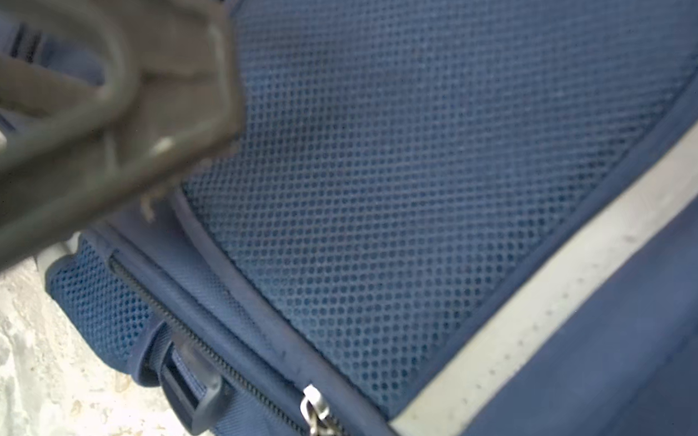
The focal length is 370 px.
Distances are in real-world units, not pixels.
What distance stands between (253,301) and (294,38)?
0.224ft

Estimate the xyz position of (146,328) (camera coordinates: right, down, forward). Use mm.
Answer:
(-80, 41, 136)

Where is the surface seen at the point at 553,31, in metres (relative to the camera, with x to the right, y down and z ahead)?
(0.047, -0.040, 0.097)

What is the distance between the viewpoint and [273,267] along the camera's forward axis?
0.303 feet

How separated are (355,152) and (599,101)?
0.05 metres

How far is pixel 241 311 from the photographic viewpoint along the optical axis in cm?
9.2

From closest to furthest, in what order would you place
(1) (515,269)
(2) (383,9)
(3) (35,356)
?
(1) (515,269) < (2) (383,9) < (3) (35,356)

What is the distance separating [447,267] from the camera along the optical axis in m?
0.08

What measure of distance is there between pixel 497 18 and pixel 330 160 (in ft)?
0.17

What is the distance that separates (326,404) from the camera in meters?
0.08

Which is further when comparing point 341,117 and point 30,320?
point 30,320

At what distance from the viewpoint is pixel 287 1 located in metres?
0.11

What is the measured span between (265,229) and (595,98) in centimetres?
8.0

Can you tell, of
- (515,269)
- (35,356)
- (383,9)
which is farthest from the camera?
(35,356)

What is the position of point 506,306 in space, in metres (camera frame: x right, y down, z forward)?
(0.032, 0.018, 0.080)

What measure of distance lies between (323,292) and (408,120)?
45 millimetres

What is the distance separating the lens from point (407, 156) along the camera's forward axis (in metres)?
0.09

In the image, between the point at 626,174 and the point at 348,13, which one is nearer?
the point at 626,174

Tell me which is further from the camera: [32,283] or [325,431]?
[32,283]

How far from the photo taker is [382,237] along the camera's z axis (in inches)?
3.52

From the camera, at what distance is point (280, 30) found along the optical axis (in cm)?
10.8

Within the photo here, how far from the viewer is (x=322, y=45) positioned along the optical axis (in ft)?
0.34

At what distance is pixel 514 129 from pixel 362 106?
36 mm
